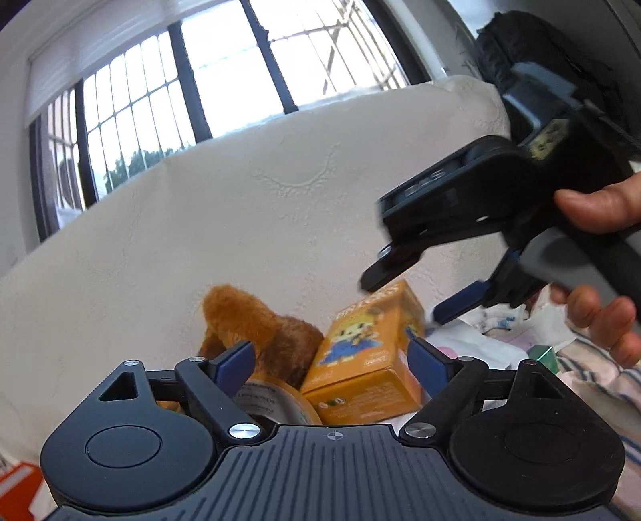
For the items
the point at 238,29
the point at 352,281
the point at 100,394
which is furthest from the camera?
the point at 238,29

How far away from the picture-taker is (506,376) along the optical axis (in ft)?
0.275

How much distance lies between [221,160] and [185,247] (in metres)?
0.172

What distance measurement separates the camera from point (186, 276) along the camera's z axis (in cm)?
47.4

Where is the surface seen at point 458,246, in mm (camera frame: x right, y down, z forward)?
(207, -42, 469)

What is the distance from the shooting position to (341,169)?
48.8 centimetres

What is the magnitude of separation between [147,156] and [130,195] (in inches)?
47.60

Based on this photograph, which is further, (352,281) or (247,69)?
(247,69)

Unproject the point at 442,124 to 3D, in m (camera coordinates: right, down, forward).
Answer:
(0.205, -0.281, 0.493)

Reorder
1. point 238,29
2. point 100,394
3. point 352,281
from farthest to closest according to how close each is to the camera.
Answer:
point 238,29 > point 352,281 > point 100,394

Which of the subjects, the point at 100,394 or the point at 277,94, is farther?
the point at 277,94

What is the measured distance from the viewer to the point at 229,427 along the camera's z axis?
61 mm

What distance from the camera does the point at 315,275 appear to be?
0.473 m

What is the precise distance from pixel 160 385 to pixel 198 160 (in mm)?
516

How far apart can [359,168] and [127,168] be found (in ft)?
5.203

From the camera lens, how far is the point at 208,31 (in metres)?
1.247

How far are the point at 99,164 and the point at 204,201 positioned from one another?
5.243 feet

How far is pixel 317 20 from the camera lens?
136.1 cm

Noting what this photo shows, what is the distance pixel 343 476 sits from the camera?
4.7 cm

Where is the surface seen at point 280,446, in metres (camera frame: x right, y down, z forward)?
(-0.012, 0.037, 0.055)

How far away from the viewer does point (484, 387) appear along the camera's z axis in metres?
0.083

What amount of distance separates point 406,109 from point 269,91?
119.7cm

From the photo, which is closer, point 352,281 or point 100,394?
point 100,394
